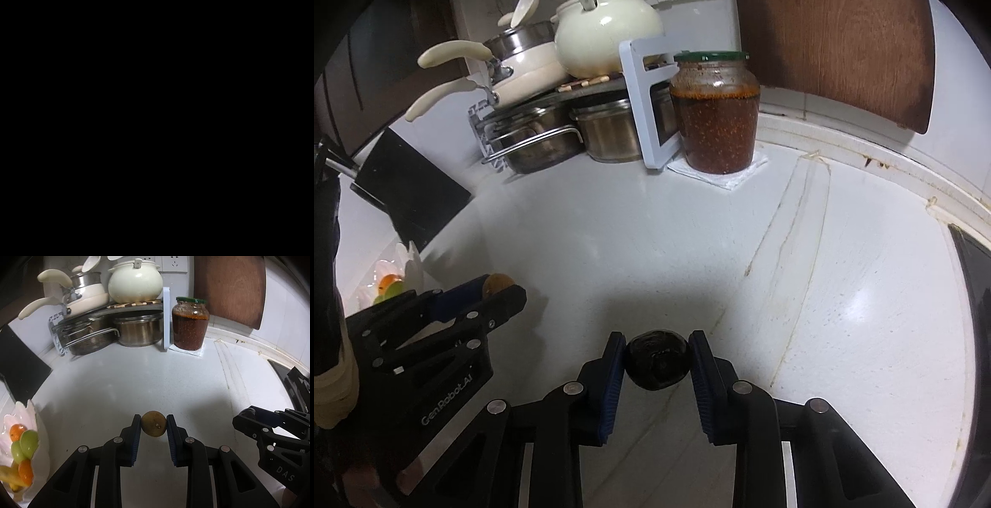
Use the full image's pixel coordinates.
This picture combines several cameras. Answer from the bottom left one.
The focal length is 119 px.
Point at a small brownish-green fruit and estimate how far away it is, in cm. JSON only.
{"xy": [153, 426], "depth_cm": 10.6}
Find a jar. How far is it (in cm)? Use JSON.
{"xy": [190, 323], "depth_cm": 24.8}
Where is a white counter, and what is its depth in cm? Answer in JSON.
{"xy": [135, 382], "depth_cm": 23.1}
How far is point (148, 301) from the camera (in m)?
0.249
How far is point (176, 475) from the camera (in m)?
0.114
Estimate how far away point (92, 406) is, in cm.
19.1
